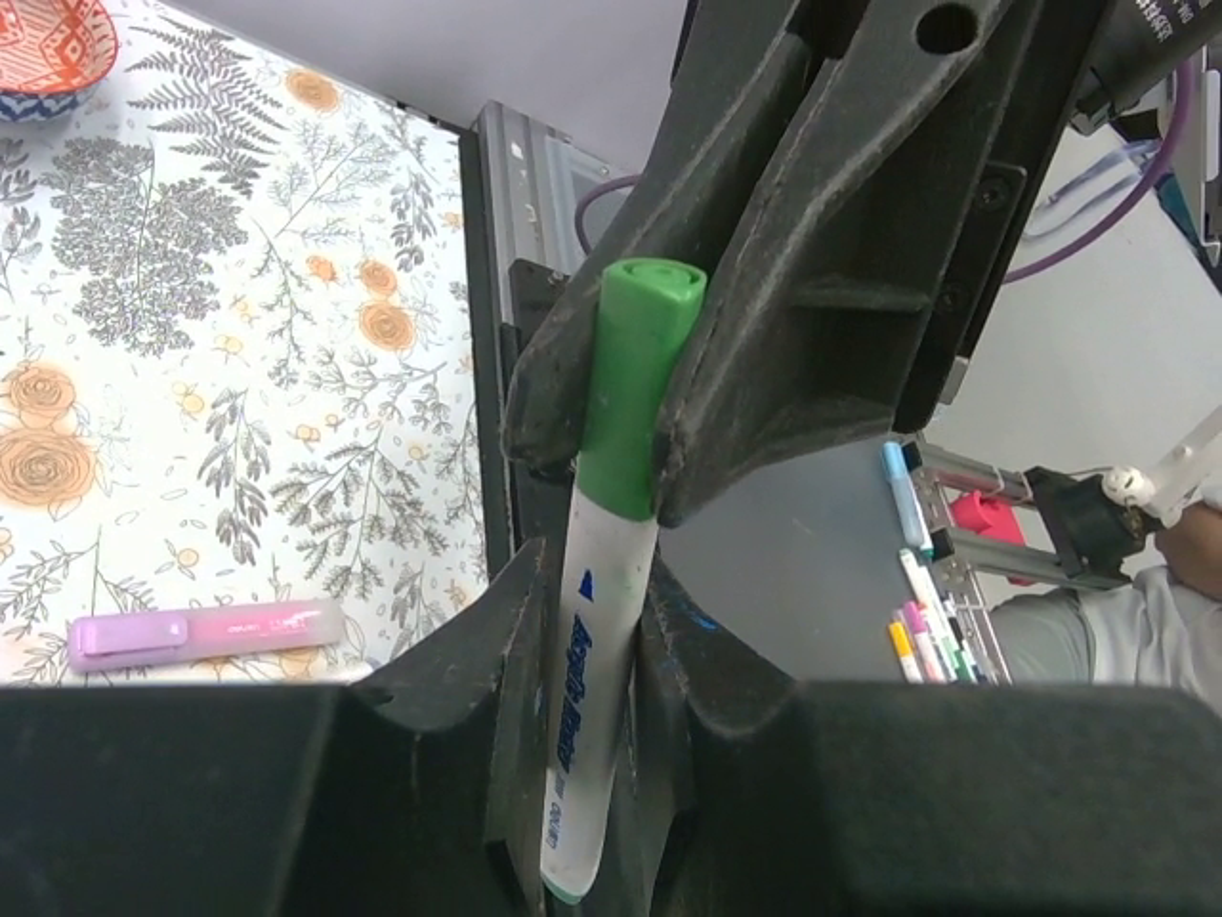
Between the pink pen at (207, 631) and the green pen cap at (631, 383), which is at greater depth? the pink pen
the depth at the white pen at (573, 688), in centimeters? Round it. 11 cm
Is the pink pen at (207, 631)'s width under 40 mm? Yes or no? yes
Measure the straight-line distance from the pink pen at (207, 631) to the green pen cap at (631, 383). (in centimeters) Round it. 33 cm
